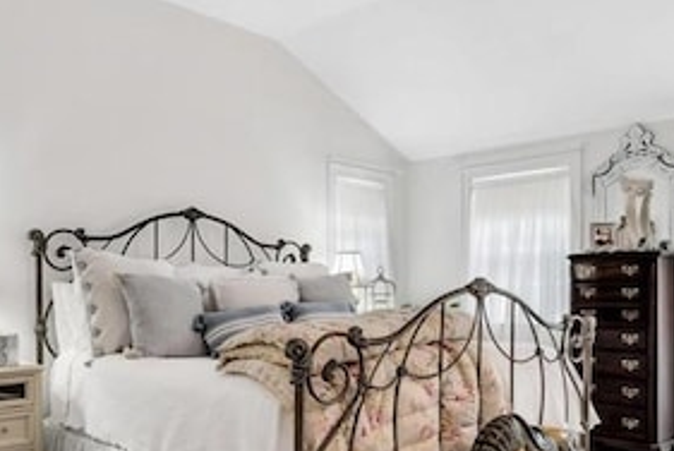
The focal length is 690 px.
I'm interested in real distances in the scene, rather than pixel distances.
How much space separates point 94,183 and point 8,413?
154cm

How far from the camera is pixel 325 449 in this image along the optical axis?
2167 mm

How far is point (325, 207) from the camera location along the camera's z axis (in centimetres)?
568

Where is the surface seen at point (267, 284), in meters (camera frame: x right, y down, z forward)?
(-0.41, 0.36, 4.04)

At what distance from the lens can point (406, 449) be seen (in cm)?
250

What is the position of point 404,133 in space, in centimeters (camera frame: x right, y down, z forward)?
(58, -77, 617)

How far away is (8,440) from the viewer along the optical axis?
3208 millimetres

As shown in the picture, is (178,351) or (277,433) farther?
(178,351)

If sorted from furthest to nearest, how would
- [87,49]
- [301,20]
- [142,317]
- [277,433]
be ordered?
[301,20], [87,49], [142,317], [277,433]

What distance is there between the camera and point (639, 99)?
16.5 ft

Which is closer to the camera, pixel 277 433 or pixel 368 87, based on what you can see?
pixel 277 433

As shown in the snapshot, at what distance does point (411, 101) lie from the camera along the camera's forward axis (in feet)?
19.0

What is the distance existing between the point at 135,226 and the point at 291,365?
98.2 inches

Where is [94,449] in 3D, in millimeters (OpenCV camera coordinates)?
(-1208, 1120, 3271)

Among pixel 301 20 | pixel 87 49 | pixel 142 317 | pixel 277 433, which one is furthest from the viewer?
pixel 301 20

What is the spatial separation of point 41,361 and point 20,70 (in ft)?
5.39

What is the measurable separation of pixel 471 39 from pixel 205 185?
2.13 meters

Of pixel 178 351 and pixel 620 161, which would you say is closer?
pixel 178 351

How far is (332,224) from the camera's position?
18.8 ft

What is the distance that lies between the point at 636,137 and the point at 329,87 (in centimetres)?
239

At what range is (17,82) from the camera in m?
3.96

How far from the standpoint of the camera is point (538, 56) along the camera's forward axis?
5008 millimetres

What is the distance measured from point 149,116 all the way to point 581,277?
317 centimetres
